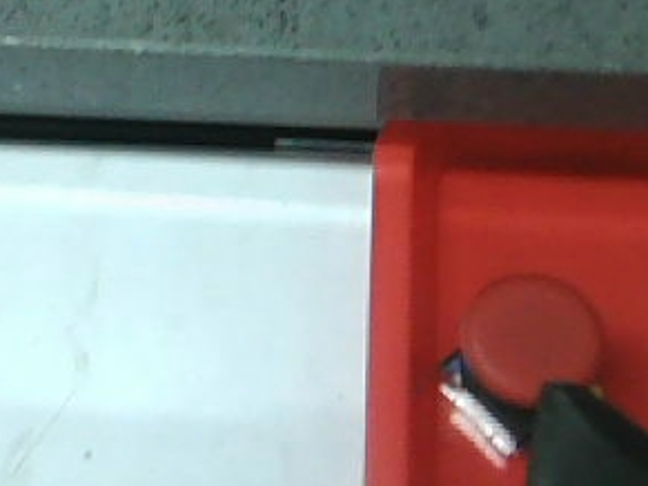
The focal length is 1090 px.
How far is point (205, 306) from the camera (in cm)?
39.5
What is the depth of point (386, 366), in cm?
34.7
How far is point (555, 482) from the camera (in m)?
0.11
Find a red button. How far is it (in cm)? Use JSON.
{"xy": [531, 333], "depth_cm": 29.9}
